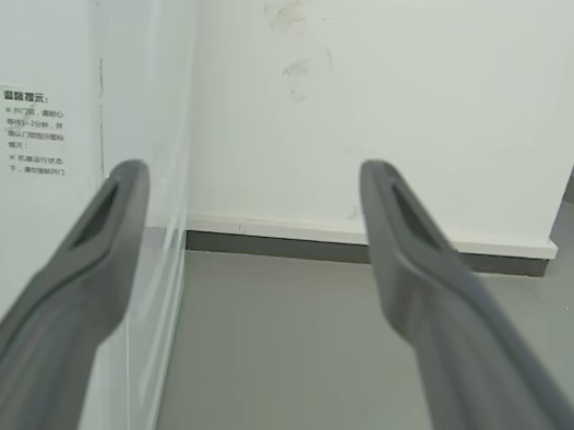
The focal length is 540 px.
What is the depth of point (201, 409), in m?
0.725
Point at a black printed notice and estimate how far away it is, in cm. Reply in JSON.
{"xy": [37, 131], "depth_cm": 28.5}
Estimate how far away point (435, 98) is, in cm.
93.1
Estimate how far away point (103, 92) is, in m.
0.281
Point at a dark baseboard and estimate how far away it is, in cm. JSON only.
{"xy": [202, 240], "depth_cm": 104.0}
